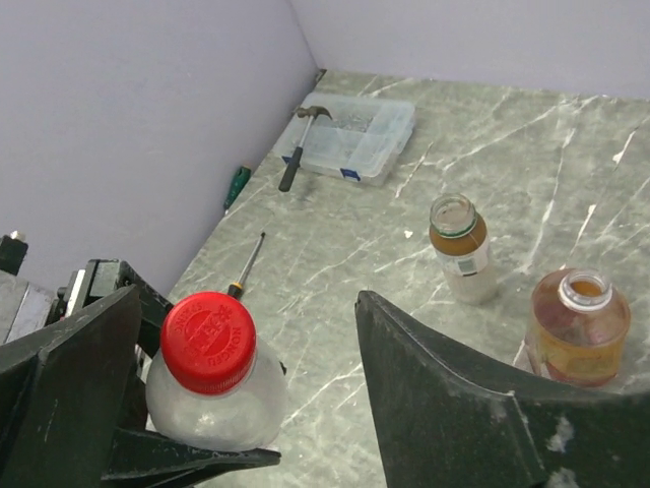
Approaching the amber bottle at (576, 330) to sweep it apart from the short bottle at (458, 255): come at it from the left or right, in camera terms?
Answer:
left
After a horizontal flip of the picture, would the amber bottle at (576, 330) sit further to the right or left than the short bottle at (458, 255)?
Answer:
left
